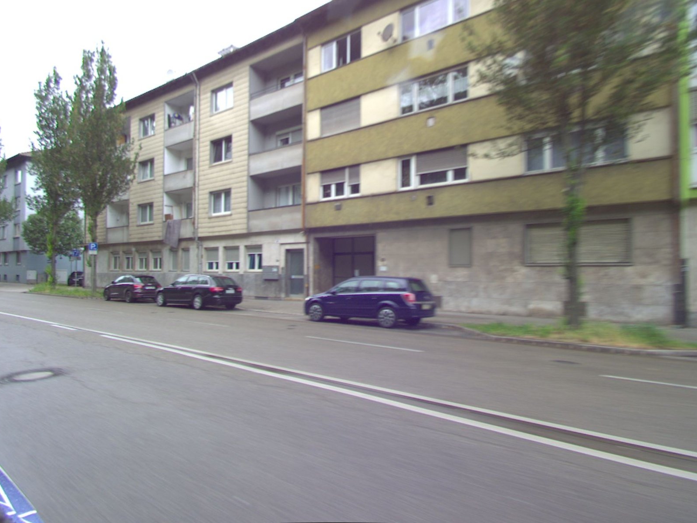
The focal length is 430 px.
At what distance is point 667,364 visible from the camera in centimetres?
847

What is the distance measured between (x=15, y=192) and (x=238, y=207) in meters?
36.2

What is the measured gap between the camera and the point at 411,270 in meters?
17.5

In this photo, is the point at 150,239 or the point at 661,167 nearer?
the point at 661,167

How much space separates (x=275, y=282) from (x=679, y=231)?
16.0 metres

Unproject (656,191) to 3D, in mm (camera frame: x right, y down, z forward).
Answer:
(8523, -1892, 12295)

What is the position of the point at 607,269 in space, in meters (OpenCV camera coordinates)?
(7.73, 0.24, 13.24)

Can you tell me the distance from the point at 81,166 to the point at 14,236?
28.6 metres

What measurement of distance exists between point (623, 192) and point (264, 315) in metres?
13.9

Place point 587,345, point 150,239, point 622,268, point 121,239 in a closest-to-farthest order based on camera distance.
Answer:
point 587,345
point 622,268
point 150,239
point 121,239

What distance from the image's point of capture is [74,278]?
1634 inches

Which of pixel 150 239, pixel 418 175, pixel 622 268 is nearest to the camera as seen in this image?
pixel 622 268

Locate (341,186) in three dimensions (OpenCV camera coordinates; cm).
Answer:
(-32, -322, 1923)

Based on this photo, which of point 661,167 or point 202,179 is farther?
point 202,179

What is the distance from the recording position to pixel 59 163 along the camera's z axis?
2962 cm

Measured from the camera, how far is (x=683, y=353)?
8.96 m

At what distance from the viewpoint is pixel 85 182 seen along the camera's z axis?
24.8m

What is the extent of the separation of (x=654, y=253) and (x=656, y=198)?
4.94 feet

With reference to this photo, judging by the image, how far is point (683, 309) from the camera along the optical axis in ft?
39.6

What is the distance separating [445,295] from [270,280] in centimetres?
941

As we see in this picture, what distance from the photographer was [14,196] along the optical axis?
146ft

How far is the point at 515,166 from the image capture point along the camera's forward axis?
1474cm

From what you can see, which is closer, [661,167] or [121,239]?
[661,167]
